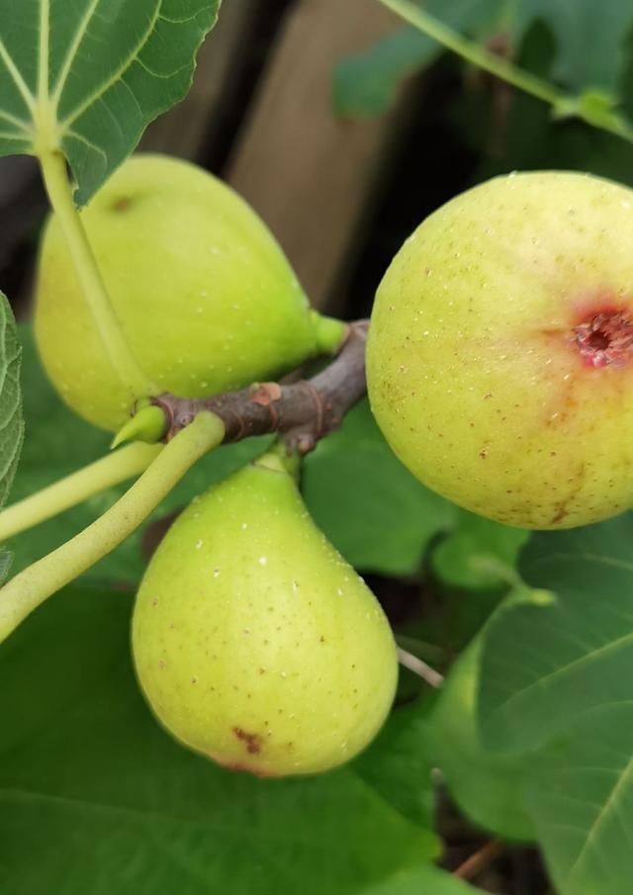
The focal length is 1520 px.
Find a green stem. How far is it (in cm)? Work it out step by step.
Location: (90, 275)
Edges: (43, 150), (137, 396)
Span in the image = √((137 - 43)² + (396 - 150)²) = 263 px
Real span ≈ 4.2 cm
Depth = focal length · real span / span in the image = 1520 · 4.2 / 263 = 24.3 cm
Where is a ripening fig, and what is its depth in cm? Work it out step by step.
Location: (260, 634)
Edges: (210, 492), (311, 770)
Span in the image = √((311 - 210)² + (770 - 492)²) = 296 px
Real span ≈ 4.6 cm
Depth = focal length · real span / span in the image = 1520 · 4.6 / 296 = 23.6 cm
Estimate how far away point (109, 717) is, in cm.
29.9
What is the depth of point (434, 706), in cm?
31.4
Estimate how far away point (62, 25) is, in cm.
24.2
